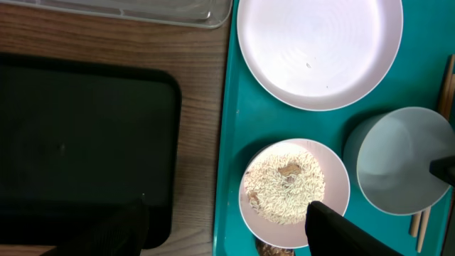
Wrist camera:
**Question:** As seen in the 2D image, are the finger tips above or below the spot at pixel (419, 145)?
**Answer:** below

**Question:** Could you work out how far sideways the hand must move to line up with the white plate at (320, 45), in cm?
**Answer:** 10.7 cm to the right

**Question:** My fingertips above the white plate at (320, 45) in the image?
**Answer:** no

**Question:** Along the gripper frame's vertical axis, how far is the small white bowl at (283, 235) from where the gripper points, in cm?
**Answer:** 15.1 cm down

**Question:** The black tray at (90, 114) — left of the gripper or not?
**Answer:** yes

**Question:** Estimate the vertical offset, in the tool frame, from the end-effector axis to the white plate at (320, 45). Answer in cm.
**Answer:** 4.2 cm up

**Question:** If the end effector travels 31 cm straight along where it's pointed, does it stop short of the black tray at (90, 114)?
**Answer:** no

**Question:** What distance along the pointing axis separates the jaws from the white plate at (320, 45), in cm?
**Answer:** ~21.3 cm

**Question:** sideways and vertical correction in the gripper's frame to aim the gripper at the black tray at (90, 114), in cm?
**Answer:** 15.3 cm to the left and 2.6 cm down

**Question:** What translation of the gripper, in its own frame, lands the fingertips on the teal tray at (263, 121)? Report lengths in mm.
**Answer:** 42 mm to the right, 41 mm down and 180 mm forward

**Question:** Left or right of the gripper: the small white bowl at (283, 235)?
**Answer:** right

